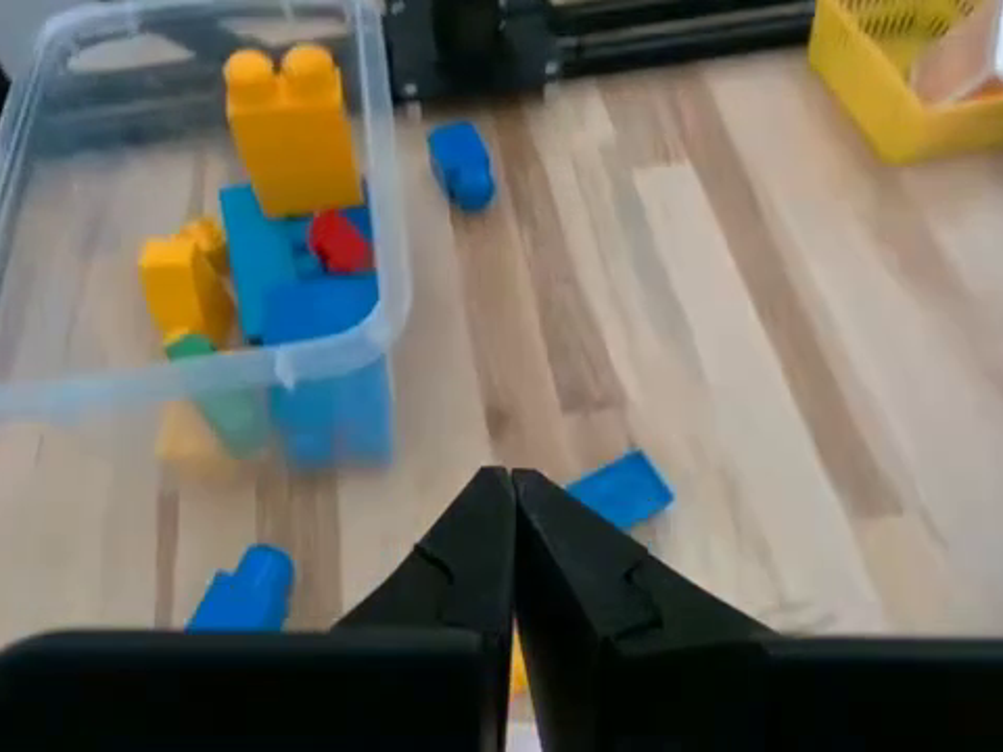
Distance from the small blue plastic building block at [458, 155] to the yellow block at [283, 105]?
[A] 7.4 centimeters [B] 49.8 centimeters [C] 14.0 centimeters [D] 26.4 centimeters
[C] 14.0 centimeters
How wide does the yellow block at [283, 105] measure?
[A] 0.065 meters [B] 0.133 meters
[A] 0.065 meters
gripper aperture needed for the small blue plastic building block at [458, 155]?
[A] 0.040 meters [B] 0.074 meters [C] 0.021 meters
[A] 0.040 meters
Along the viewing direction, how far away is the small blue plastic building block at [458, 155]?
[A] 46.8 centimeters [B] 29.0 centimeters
[A] 46.8 centimeters
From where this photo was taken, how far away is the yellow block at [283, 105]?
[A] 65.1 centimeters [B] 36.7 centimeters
[B] 36.7 centimeters
